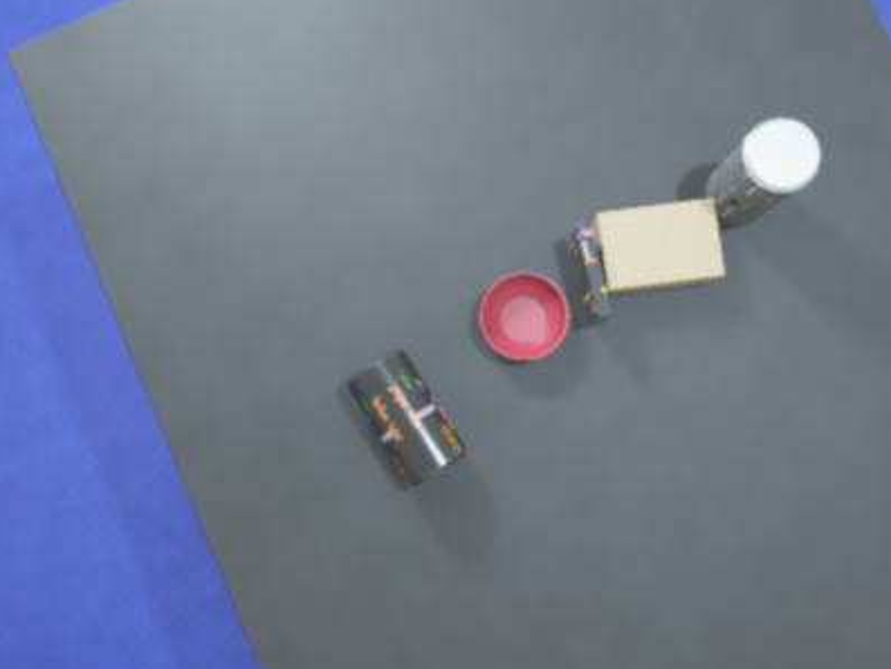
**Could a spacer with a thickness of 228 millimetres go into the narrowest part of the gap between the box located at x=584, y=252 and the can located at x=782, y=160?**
No

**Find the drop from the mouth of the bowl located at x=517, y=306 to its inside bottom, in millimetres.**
27

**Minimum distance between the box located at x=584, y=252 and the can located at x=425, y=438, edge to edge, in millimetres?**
173

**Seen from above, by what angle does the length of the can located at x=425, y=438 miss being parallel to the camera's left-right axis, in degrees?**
57

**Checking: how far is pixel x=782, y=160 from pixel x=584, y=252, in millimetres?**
186

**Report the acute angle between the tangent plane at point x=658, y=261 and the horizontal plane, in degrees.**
0

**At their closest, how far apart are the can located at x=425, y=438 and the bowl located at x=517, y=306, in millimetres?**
75

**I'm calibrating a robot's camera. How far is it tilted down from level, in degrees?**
83

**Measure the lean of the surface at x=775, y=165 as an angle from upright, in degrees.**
90

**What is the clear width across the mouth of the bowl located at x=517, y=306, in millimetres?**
83

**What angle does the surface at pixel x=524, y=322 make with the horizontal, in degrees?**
0

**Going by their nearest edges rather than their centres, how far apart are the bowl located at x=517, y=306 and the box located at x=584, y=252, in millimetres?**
23

